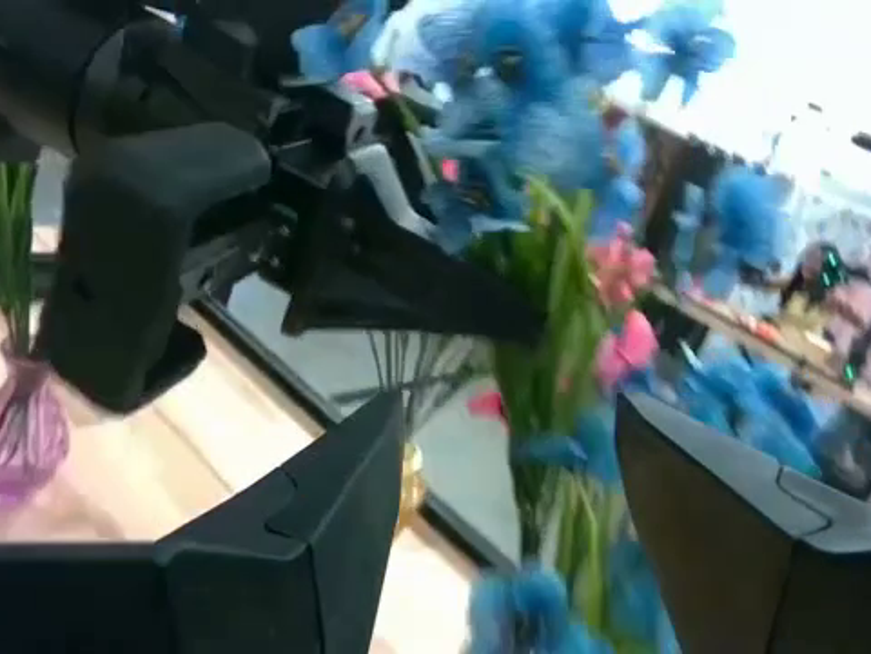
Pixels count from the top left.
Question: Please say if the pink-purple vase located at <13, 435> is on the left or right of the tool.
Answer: left

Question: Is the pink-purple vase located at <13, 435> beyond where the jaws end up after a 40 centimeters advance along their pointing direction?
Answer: no

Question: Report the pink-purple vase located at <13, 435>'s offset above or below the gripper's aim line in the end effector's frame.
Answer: 14.2 centimeters down

